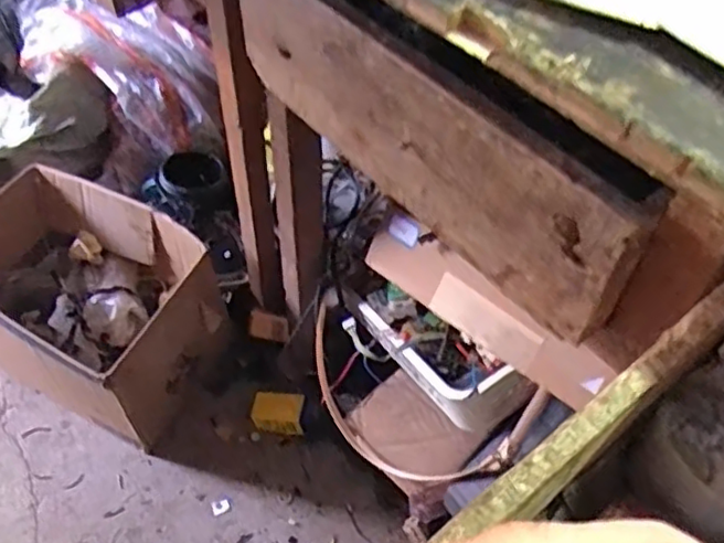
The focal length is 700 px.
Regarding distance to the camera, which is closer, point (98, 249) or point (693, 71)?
point (693, 71)

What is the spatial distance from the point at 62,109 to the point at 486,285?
0.823 m

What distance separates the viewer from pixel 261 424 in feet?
3.577

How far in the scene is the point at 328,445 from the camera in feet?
3.463

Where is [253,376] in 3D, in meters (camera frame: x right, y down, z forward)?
(-0.184, 0.178, 1.183)

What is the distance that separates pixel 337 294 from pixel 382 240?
15.6 cm

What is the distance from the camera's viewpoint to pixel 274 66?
633 mm

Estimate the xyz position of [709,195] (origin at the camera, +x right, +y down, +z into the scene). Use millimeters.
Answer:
(155, -34, 324)

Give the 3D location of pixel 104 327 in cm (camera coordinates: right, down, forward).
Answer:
(-39.7, 8.6, 106.5)

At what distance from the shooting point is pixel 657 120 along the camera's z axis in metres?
0.339

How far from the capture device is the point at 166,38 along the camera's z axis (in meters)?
1.346

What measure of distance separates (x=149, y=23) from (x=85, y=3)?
11.6 cm

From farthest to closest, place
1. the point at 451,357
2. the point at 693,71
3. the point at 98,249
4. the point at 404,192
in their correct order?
the point at 98,249 → the point at 451,357 → the point at 404,192 → the point at 693,71

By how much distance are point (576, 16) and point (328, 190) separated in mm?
640

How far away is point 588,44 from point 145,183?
3.510ft

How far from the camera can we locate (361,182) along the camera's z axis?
1.057 meters

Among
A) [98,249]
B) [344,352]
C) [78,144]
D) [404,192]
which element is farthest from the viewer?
[78,144]

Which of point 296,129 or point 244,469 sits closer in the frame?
point 296,129

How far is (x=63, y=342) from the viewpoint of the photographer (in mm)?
1030

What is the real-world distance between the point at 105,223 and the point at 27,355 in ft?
0.909

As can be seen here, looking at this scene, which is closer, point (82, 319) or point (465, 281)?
point (465, 281)

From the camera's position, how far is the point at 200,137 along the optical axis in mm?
1321

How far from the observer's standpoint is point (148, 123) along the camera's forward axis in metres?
1.263
